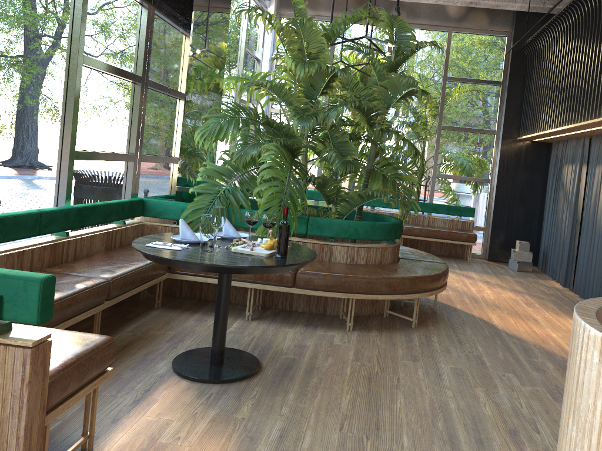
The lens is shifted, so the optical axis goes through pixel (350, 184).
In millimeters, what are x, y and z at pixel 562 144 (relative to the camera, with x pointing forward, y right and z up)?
(7816, 3166, 585)

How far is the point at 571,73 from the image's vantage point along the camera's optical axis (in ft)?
20.7

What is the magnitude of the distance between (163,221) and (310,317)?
1616 mm

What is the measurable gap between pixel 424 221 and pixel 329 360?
534cm

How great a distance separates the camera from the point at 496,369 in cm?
368

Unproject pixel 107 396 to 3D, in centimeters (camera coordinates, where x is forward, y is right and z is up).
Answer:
(272, -127, -111)

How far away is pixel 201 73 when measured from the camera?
508 cm

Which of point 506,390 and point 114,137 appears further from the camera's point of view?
point 114,137

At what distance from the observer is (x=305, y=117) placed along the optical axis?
15.0ft

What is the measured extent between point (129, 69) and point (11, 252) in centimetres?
206

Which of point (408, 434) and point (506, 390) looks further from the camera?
point (506, 390)

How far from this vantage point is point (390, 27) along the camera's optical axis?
17.1ft

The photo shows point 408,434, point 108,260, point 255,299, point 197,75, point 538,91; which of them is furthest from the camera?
point 538,91

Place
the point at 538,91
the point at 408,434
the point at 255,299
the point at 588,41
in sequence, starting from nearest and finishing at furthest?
the point at 408,434 → the point at 255,299 → the point at 588,41 → the point at 538,91

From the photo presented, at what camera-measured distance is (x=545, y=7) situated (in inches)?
306

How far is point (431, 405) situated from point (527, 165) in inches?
243

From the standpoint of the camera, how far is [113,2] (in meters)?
4.20

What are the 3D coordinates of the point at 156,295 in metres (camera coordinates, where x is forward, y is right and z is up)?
(4.26, -1.58, -0.91)

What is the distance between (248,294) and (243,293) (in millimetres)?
459

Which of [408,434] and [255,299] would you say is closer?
[408,434]

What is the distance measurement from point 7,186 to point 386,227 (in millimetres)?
2891

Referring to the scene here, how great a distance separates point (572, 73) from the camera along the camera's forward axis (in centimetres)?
631

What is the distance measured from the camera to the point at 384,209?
8.88 m
